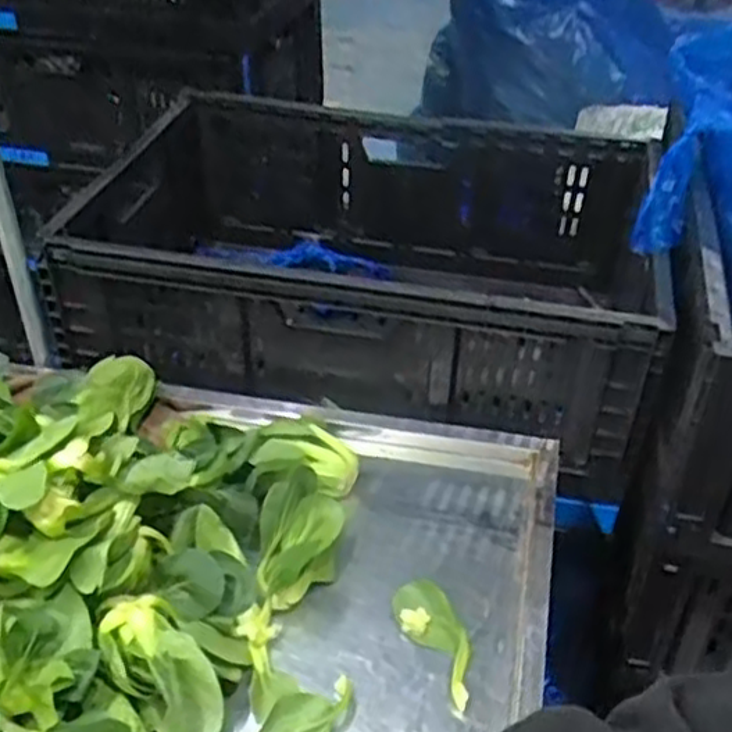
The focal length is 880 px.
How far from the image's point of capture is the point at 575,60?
166.3cm

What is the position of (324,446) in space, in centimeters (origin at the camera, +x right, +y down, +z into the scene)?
(-3.7, 7.2, 78.6)

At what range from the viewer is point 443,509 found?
0.790 m

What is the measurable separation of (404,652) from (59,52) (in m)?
0.997

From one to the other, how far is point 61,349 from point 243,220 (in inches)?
14.93

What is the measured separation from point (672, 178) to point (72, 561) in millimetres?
636

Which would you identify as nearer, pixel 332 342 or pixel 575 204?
pixel 332 342

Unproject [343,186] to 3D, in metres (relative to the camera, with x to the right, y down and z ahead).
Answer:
(-0.028, -0.228, 1.128)

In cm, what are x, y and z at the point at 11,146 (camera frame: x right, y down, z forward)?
(-53.9, -33.4, 134.7)

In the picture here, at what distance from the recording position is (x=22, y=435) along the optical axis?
63.1 centimetres

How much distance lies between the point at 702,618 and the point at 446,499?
11.38 inches

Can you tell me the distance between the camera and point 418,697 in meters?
0.648

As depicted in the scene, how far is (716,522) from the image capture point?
2.448ft

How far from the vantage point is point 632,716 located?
1.246 ft

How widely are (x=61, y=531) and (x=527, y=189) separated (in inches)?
28.55

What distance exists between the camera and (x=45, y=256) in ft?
2.762

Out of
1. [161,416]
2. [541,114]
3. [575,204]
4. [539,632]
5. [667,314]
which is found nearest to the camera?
[539,632]

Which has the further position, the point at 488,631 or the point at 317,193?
the point at 317,193

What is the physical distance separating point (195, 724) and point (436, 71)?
1564 millimetres

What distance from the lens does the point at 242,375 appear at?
88.1cm

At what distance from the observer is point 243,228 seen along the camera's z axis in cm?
120.9

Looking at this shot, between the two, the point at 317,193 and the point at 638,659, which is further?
the point at 317,193

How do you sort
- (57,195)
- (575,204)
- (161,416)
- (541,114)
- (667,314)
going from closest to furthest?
1. (667,314)
2. (161,416)
3. (575,204)
4. (57,195)
5. (541,114)
